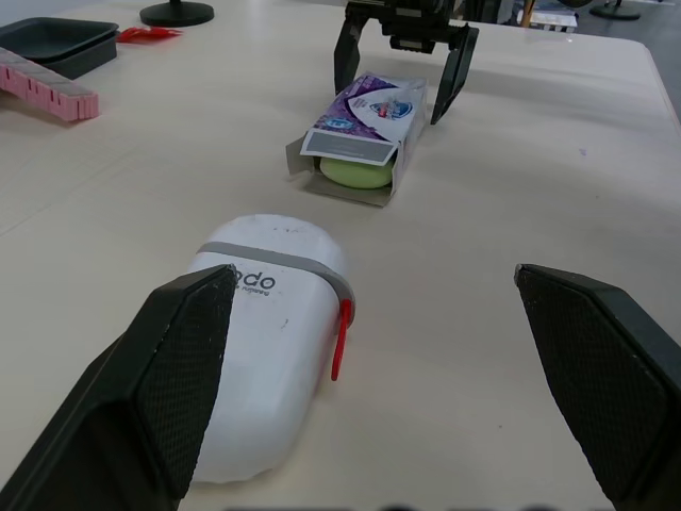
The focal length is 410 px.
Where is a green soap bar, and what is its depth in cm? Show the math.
Pixel: (356, 174)
Edges: (322, 172), (390, 174)
Span in pixels = sqrt((390 - 322)^2 + (174 - 172)^2) = 68 px
True span: about 4.6 cm
Depth = focal length * true span / span in pixels = 410 * 4.6 / 68 = 27.7 cm
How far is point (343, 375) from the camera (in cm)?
18.1
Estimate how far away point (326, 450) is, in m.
0.156
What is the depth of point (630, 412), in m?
0.063
